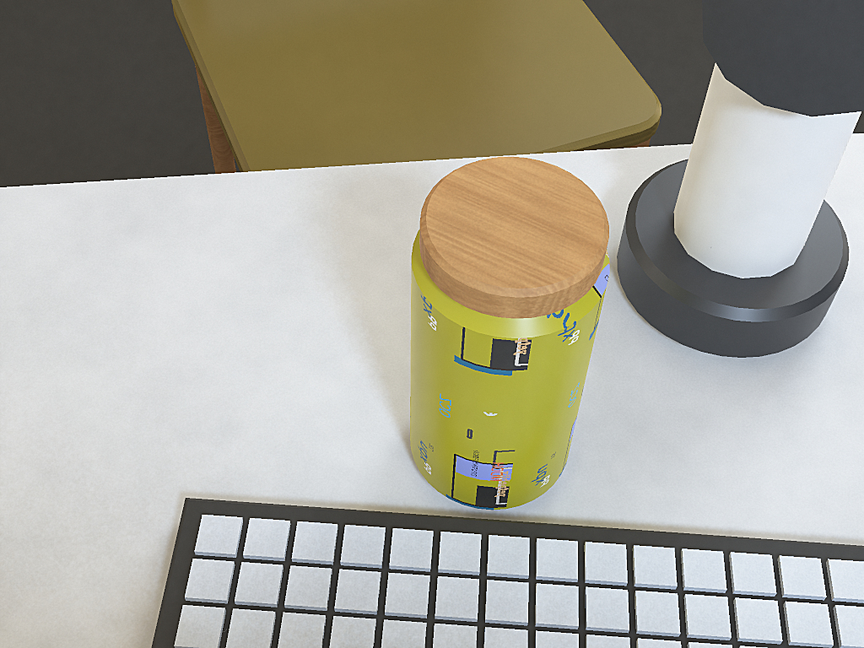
Which of the jar at (503,326) or the surface at (218,153) is the shorter distance from the camera? Reply in plain English.
Between the surface at (218,153) and the jar at (503,326), the nearer to the camera turns out to be the jar at (503,326).
What distance is the surface at (469,528) from the camera at? Measure in centimetres. Reply in plain English.
The camera is separated from the surface at (469,528) by 44.8 centimetres.
I want to know how far the surface at (587,413) is from the jar at (503,326). Measure in centimetres. Reply in plain English.
The 3D distance between the surface at (587,413) and the jar at (503,326) comes to 14.5 centimetres.
I'm wondering how far the surface at (469,528) is from the surface at (504,267). Measure in centimetres. Reply in plain English.
Measured in 3D, the distance from the surface at (504,267) to the surface at (469,528) is 13.3 centimetres.
Compared with the surface at (522,33), is the surface at (587,413) closer to the camera? Reply YES or NO.
YES
How much further away from here is the surface at (574,417) than the surface at (504,267)? Measure in centimetres. Reply in plain English.
The camera's distance to the surface at (574,417) is greater than its distance to the surface at (504,267) by 7.8 centimetres.
